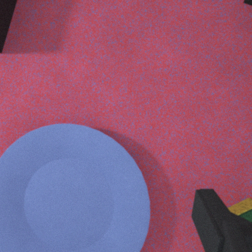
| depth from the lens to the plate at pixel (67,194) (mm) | 331 |
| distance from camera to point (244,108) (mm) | 321 |
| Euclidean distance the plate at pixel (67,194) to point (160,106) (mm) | 166 |
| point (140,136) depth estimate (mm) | 329 |
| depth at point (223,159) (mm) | 323 |
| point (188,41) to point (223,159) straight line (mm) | 155 |
